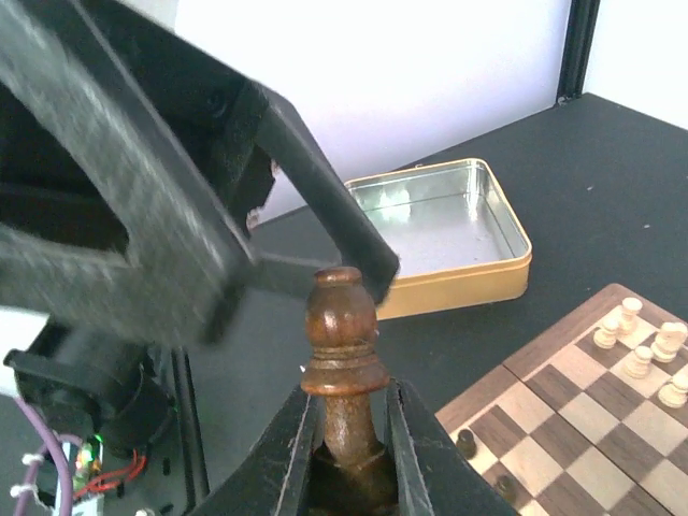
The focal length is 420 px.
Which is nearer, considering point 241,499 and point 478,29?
point 241,499

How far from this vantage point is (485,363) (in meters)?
0.380

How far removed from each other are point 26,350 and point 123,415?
0.311 ft

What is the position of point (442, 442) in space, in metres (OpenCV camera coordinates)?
(0.016, 0.028, 0.064)

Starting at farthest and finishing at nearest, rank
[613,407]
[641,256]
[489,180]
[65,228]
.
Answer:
1. [489,180]
2. [641,256]
3. [613,407]
4. [65,228]

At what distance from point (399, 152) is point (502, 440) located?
0.501 meters

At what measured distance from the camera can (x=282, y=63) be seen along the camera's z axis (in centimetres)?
55.0

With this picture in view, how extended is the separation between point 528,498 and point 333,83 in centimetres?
53.1

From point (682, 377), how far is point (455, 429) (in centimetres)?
16.0

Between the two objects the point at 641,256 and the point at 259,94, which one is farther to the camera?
the point at 641,256

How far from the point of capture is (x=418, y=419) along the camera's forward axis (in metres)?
0.071

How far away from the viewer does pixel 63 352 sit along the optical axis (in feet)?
0.952

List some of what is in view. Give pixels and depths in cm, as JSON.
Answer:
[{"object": "yellow-rimmed tin", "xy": [505, 269], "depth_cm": 39.4}]

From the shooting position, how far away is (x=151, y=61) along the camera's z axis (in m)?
0.107

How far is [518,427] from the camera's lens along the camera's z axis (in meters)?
0.311

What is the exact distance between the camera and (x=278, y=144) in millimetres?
125

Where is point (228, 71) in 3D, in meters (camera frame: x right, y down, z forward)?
(-0.033, -0.057, 0.126)

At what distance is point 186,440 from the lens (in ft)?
1.248
